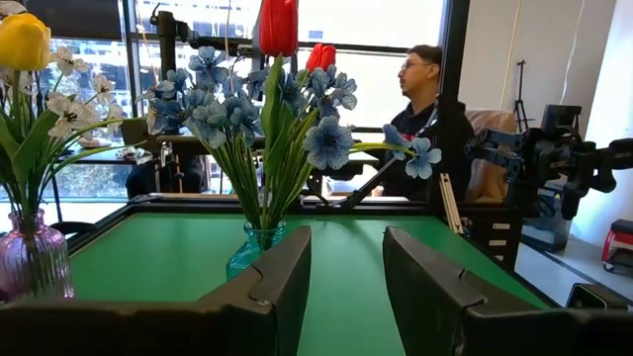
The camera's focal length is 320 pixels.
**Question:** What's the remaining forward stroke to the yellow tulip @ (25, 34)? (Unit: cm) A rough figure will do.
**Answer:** 19 cm.

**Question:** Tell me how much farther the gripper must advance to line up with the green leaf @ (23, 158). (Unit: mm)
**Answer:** 195 mm.

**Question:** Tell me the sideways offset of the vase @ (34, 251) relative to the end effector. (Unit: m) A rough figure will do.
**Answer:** Left: 0.31 m.

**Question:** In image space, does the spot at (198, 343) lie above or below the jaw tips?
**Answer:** Below.

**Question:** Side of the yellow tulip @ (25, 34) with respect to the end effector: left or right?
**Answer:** Left.

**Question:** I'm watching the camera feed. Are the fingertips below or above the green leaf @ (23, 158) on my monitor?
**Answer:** Below.

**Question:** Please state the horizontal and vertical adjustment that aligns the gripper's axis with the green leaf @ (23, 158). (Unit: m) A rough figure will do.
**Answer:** Left: 0.29 m / down: 0.03 m.

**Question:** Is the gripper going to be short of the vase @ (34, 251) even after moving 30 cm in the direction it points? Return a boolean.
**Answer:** False

